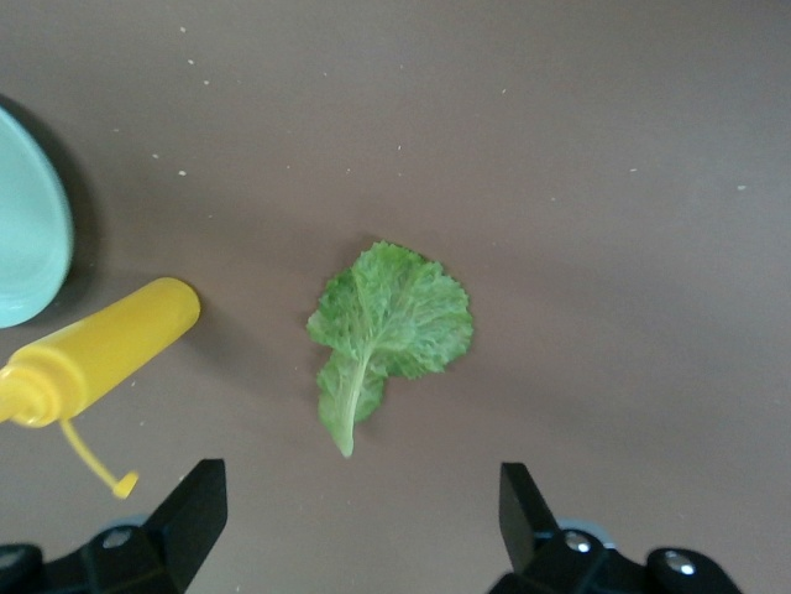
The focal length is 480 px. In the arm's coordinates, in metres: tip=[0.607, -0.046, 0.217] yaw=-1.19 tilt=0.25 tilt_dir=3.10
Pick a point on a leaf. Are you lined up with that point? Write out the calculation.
Leaf: pixel (391, 316)
Spot straight below the gripper: (408, 288)
Gap right in the picture ≈ -0.013 m
Gap up in the picture ≈ -0.021 m
Picture right, in the arm's axes = (cos(yaw), sin(yaw)) = (cos(-1.19), sin(-1.19)) = (0.372, -0.928)
Picture up, in the arm's axes = (-sin(yaw), cos(yaw)) = (0.928, 0.372)
Move = gap right × picture right + gap up × picture up = -0.013 × (0.372, -0.928) + (-0.021) × (0.928, 0.372) = (-0.024, 0.004) m
Goal = tip + move = (0.607, -0.046) + (-0.024, 0.004) = (0.583, -0.042) m
Distance to move = √((-0.024)² + 0.004²) = 0.024 m
Lined up (within 0.02 m)? 0.024 ≥ 0.02, so no
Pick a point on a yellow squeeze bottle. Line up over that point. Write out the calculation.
Yellow squeeze bottle: pixel (58, 374)
Spot straight below the gripper: (408, 288)
Gap right in the picture ≈ -0.184 m
Gap up in the picture ≈ -0.013 m
Picture right, in the arm's axes = (cos(yaw), sin(yaw)) = (cos(-1.19), sin(-1.19)) = (0.372, -0.928)
Picture up, in the arm's axes = (-sin(yaw), cos(yaw)) = (0.928, 0.372)
Move = gap right × picture right + gap up × picture up = -0.184 × (0.372, -0.928) + (-0.013) × (0.928, 0.372) = (-0.081, 0.166) m
Goal = tip + move = (0.607, -0.046) + (-0.081, 0.166) = (0.526, 0.120) m
Distance to move = √((-0.081)² + 0.166²) = 0.185 m
Lined up already (within 0.02 m)? 0.185 ≥ 0.02, so no
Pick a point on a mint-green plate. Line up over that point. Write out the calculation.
Mint-green plate: pixel (37, 232)
Spot straight below the gripper: (408, 288)
Gap right in the picture ≈ -0.299 m
Gap up in the picture ≈ 0.039 m
Picture right, in the arm's axes = (cos(yaw), sin(yaw)) = (cos(-1.19), sin(-1.19)) = (0.372, -0.928)
Picture up, in the arm's axes = (-sin(yaw), cos(yaw)) = (0.928, 0.372)
Move = gap right × picture right + gap up × picture up = -0.299 × (0.372, -0.928) + 0.039 × (0.928, 0.372) = (-0.075, 0.292) m
Goal = tip + move = (0.607, -0.046) + (-0.075, 0.292) = (0.532, 0.246) m
Distance to move = √((-0.075)² + 0.292²) = 0.301 m
Lined up already (within 0.02 m)? 0.301 ≥ 0.02, so no
